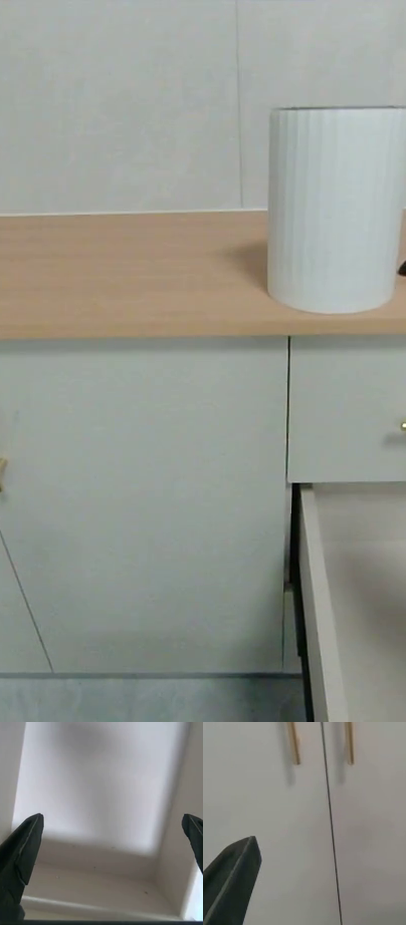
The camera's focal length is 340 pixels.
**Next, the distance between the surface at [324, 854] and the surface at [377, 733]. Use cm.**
25.1

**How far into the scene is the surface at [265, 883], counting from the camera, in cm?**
71.0

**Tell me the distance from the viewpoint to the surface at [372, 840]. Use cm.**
62.2

